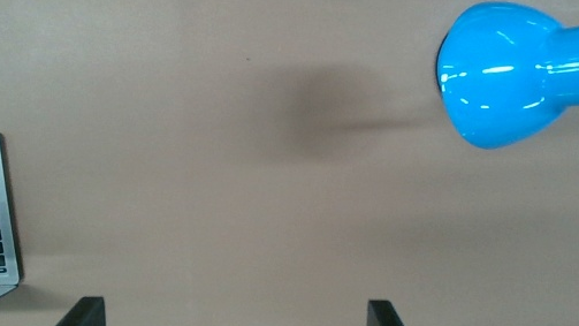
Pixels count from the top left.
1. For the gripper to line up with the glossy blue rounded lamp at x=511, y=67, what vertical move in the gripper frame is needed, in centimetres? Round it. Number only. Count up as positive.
+10
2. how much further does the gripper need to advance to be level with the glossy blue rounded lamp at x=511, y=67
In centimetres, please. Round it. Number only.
17
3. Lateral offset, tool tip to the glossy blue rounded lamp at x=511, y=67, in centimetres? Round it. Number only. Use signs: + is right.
+19
